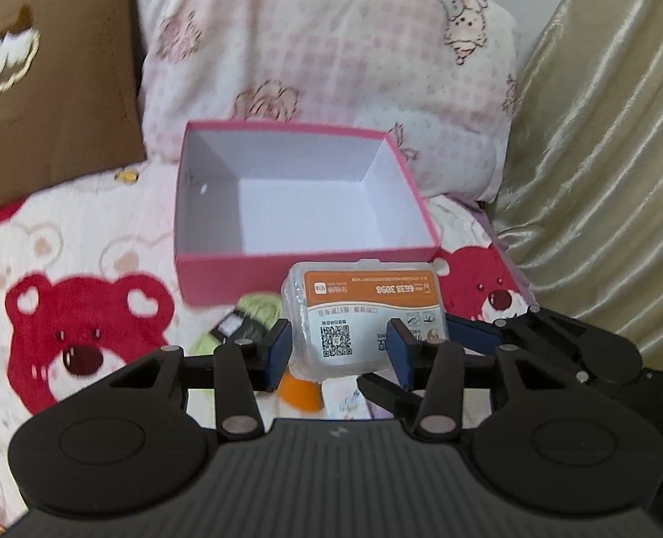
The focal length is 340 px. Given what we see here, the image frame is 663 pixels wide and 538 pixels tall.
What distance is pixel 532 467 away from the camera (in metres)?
0.045

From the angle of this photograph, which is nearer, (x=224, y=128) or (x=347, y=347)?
(x=347, y=347)

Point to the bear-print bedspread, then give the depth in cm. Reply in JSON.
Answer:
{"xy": [84, 331], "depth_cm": 29.7}

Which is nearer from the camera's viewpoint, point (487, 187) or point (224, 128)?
point (224, 128)

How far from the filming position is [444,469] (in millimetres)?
49

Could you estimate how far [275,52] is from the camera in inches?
14.92

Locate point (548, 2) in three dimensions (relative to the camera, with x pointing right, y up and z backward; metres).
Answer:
(0.538, 0.647, -0.499)

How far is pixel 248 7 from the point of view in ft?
1.057

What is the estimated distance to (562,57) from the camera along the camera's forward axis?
1.826 feet

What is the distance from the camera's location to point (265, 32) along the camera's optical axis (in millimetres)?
357

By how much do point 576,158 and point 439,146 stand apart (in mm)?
459

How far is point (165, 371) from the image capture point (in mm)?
78

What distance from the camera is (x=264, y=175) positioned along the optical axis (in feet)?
1.556

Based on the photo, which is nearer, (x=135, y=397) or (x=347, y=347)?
(x=135, y=397)

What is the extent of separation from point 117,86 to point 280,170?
0.900 feet

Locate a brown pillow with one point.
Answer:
(39, 105)

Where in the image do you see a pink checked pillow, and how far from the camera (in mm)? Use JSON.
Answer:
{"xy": [333, 60], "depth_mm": 402}

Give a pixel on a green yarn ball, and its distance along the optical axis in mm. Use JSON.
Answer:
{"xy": [251, 308], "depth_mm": 309}

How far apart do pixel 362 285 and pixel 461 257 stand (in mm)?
411

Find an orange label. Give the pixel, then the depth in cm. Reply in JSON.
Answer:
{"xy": [372, 289], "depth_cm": 14.3}

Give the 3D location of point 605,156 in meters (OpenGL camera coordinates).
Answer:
(0.637, 0.250, -0.558)

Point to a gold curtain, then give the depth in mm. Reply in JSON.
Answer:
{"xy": [604, 150], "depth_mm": 558}
